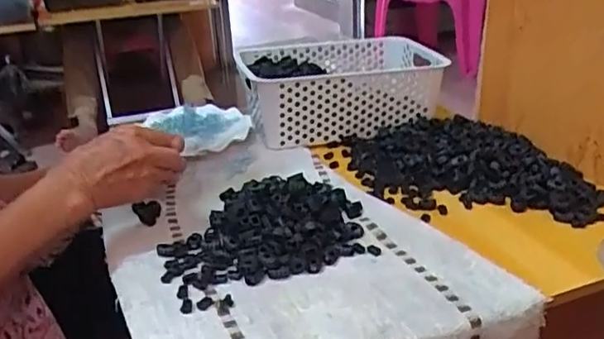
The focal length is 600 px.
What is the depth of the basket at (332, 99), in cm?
100.9
